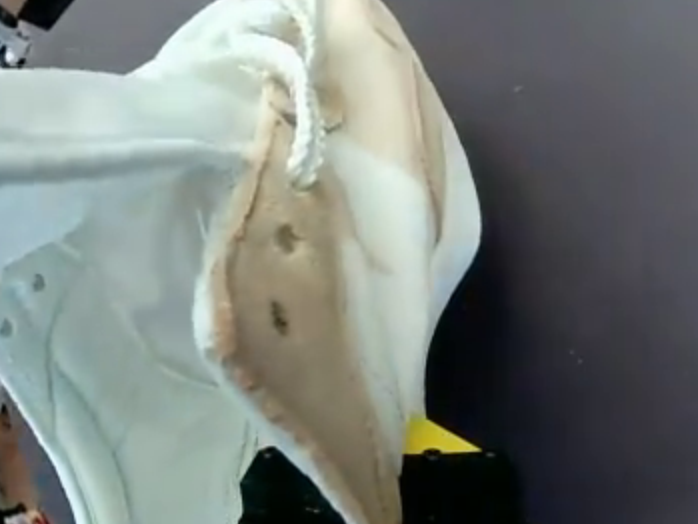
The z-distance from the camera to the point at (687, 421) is 6.1 inches.
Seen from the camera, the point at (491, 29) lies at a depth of 9.3 inches.
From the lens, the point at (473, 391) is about 7.9 inches away.
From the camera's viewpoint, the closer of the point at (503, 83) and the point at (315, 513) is the point at (315, 513).
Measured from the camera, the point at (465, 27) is 9.6 inches away.
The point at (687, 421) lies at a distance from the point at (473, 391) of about 4.8 inches.
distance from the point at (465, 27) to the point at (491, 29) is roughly 0.7 inches
